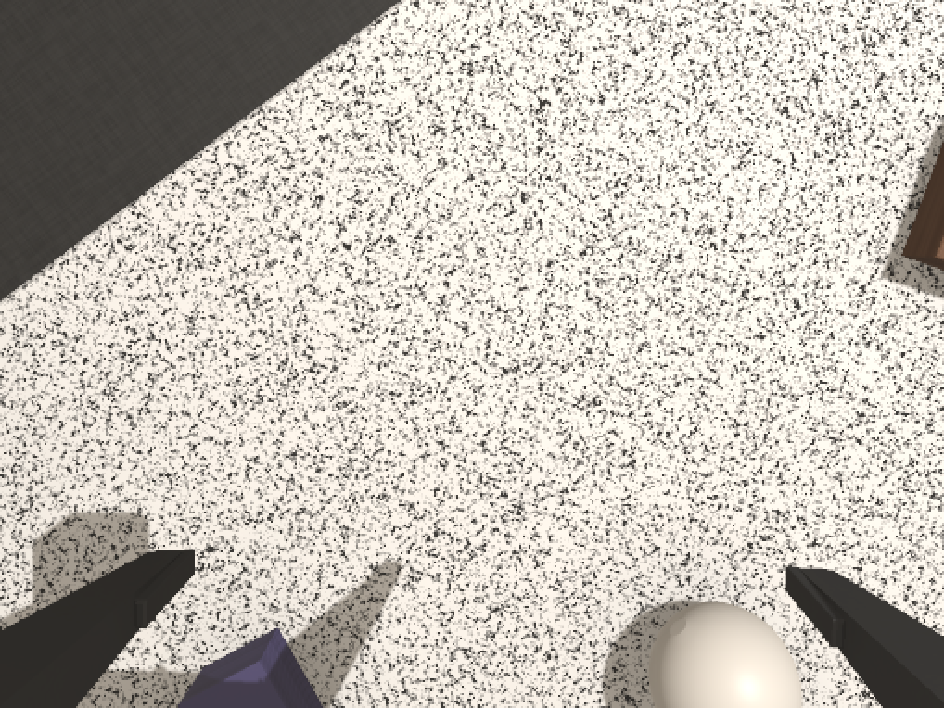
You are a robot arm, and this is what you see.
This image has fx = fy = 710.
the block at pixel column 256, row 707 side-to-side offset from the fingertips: 9.6 cm to the left
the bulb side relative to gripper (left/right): right
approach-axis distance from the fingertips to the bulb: 14.4 cm
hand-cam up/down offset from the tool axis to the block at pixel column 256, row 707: 13.8 cm down
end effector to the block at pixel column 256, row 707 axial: 17.0 cm
